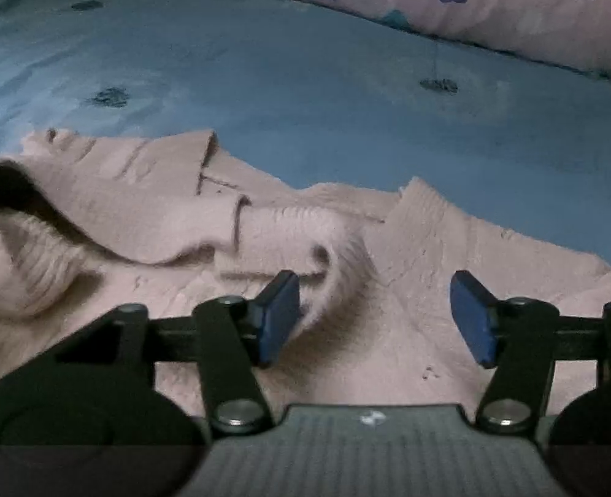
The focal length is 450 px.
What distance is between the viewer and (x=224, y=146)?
34.9cm

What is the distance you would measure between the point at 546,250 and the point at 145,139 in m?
0.297

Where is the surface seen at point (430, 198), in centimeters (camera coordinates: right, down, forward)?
(8.2, -3.2, 29.0)

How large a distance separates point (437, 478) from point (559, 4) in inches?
24.57

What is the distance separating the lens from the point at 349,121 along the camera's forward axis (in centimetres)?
39.8

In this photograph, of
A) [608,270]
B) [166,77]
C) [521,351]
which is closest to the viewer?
[521,351]

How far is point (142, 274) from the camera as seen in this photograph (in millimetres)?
197

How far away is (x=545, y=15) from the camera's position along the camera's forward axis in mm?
486

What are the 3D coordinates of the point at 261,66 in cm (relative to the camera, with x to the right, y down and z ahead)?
(-5.3, -19.8, 47.6)

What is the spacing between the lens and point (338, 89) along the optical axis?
0.445 m

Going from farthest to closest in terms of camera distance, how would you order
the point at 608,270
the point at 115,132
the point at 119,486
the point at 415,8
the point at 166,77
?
the point at 415,8, the point at 166,77, the point at 115,132, the point at 608,270, the point at 119,486

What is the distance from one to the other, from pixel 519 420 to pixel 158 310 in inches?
6.16

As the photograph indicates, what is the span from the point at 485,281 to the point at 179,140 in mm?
233

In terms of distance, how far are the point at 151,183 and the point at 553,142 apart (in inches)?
14.50

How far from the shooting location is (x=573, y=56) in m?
0.523

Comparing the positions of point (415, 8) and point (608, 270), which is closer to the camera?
point (608, 270)

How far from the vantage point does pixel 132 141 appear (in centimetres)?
32.8

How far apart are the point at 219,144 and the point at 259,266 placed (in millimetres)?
187

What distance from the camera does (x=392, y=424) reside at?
2.28 inches

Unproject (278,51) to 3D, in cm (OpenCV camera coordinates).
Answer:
(-3.7, -23.3, 51.2)

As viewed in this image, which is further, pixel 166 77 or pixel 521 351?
pixel 166 77

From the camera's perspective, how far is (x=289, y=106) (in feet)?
1.344

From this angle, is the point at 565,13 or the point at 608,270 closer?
the point at 608,270
